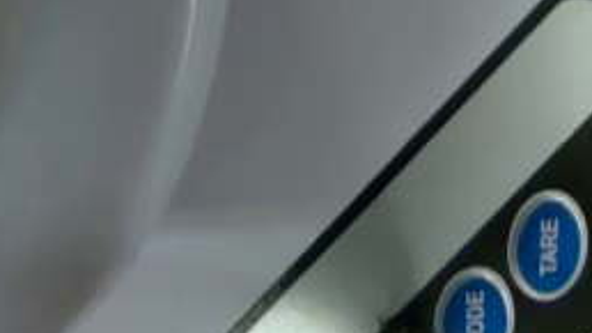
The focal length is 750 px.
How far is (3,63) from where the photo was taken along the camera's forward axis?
86mm

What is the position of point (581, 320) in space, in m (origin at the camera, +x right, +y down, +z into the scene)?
(0.040, 0.022, 0.102)

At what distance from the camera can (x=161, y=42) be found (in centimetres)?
8.5

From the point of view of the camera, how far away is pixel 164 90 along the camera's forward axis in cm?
8.7

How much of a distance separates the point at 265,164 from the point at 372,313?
0.03 meters

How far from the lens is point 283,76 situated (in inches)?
3.67

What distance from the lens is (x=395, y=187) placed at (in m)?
0.10

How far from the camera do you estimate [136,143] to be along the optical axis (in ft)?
0.29

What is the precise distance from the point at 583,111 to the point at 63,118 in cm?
6.3

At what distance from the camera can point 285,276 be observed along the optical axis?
10.1cm

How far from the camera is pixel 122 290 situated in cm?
10.2

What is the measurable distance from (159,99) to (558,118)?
4.9 cm

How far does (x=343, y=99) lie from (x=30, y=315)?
4.5cm

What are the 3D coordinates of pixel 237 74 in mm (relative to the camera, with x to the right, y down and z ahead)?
(-7, -11, 93)

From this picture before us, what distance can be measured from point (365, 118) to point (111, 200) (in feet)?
0.10

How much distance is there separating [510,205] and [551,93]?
0.63 inches

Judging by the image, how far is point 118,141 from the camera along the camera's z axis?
0.09 metres

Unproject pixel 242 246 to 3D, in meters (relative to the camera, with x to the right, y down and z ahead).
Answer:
(-0.006, 0.010, 0.100)
